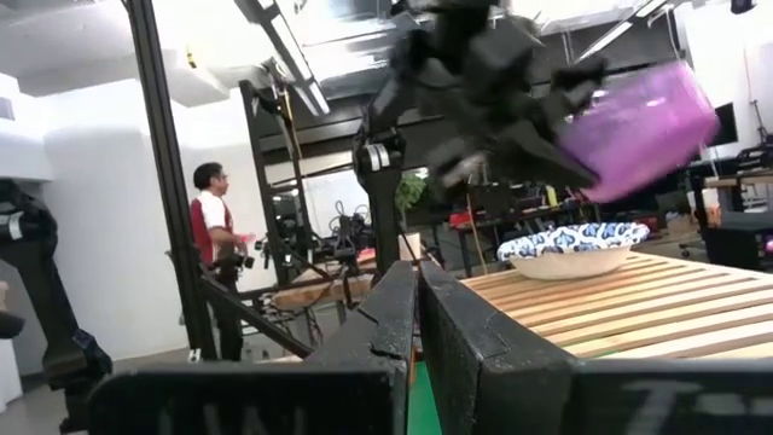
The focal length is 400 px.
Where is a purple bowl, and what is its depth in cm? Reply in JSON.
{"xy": [643, 132], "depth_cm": 26.5}
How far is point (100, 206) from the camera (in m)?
3.709
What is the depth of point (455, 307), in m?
0.078
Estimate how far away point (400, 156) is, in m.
0.665
